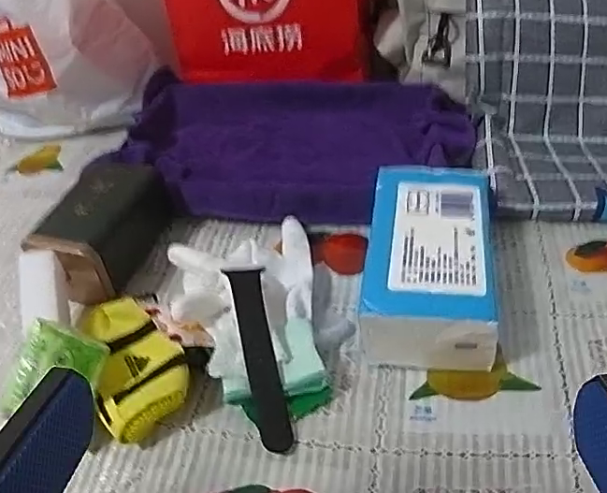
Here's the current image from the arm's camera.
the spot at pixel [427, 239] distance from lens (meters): 0.396
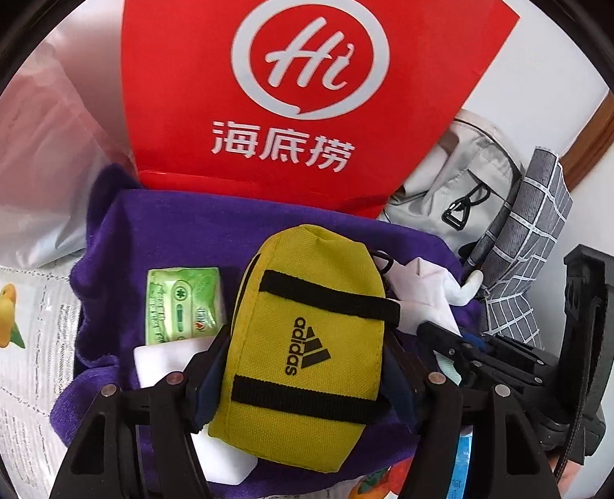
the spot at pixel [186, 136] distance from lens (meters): 0.136
